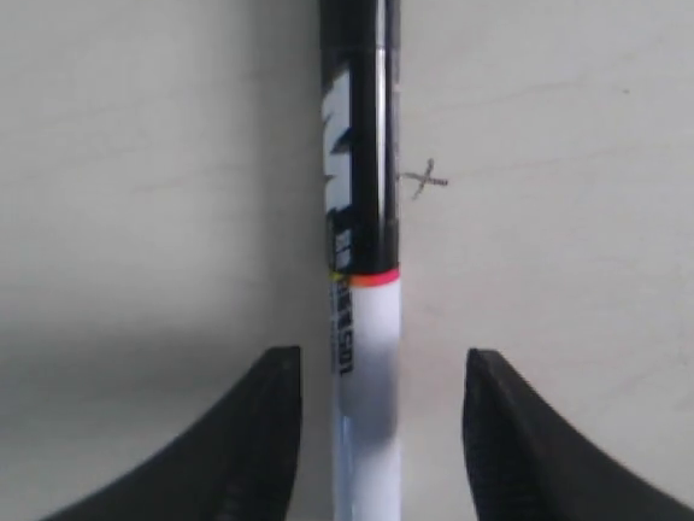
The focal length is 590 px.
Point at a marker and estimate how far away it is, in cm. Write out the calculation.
Position in the image: (357, 1)
Edges: (329, 261), (398, 261)
Apparent span = 398 - 329 = 69 px
Real span ≈ 1.3 cm
Distance = focal length · real span / apparent span = 590 · 1.3 / 69 = 11.1 cm
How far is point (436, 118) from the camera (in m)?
0.121
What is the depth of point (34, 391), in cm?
13.4
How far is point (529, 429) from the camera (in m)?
0.086
